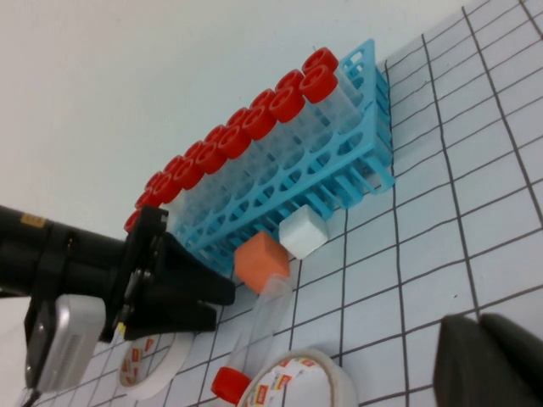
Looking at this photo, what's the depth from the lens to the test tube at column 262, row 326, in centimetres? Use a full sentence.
In camera coordinates, the test tube at column 262, row 326 has a depth of 41.3 centimetres.
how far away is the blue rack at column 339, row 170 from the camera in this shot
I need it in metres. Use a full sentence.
The blue rack at column 339, row 170 has a depth from the camera of 0.413 metres.
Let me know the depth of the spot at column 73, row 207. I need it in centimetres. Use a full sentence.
The distance from the camera to the spot at column 73, row 207 is 77.3 centimetres.
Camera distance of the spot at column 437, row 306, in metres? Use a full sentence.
Measured from the camera, the spot at column 437, row 306 is 0.309 metres away.
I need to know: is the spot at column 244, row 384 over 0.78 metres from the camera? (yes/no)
no
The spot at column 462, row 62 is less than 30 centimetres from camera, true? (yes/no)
no
